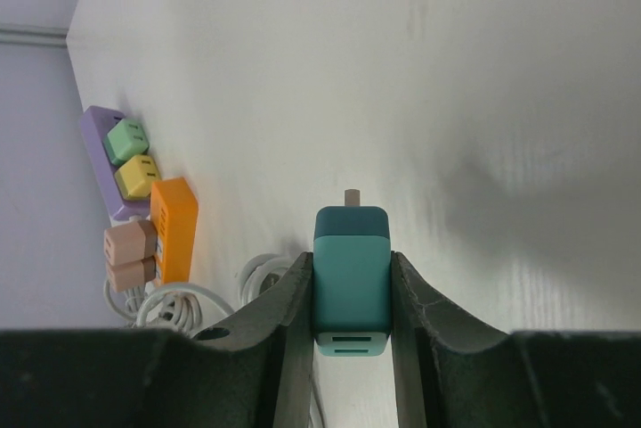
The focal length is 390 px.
**Question:** From the tips of the fingers, how far forward along the approach axis is the orange socket strip at (174,205)? (Unit: cm) Digits only.
**Answer:** 16.9

**Question:** Looking at the gripper, is the orange socket strip at (174,205) off to its left or its right?
**Answer:** left

**Question:** Give the depth of the teal plug at (352,231) relative to the camera. (Unit: cm) Digits only.
**Answer:** 13.3

